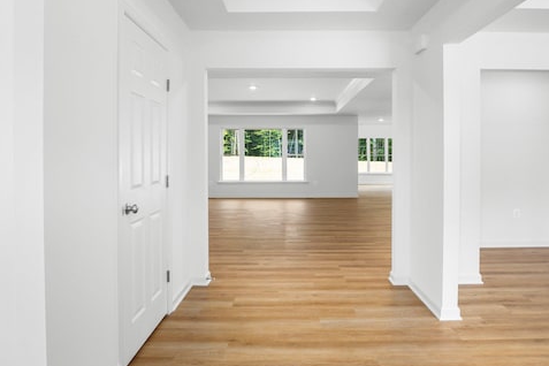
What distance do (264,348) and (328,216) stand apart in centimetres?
508

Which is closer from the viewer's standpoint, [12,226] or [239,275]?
[12,226]

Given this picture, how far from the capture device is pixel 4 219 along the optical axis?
1.52 m

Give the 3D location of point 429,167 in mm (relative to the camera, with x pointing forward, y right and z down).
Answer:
(2900, 1331, -139)

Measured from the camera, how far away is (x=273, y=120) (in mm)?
10199

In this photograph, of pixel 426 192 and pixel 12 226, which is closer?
pixel 12 226

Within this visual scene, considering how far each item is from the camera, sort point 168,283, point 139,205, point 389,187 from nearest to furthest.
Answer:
point 139,205 < point 168,283 < point 389,187

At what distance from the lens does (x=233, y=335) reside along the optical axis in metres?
2.54

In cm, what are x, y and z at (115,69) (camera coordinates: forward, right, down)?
(190, -89, -64)

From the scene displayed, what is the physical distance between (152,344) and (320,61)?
107 inches

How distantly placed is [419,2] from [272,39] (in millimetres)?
1335

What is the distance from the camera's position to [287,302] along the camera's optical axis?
121 inches

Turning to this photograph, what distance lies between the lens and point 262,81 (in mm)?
6566

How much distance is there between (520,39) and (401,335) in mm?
2989

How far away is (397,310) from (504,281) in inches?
56.6

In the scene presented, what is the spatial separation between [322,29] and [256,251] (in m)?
2.91

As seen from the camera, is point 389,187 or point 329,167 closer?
point 329,167

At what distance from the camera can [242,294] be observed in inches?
129

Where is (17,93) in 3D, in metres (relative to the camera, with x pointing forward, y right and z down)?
(1.34, -1.00, -0.35)

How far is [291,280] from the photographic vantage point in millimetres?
3609

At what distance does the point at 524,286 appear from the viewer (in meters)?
3.38

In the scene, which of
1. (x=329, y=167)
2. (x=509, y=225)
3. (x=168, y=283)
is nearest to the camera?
(x=168, y=283)

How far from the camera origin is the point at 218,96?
810cm
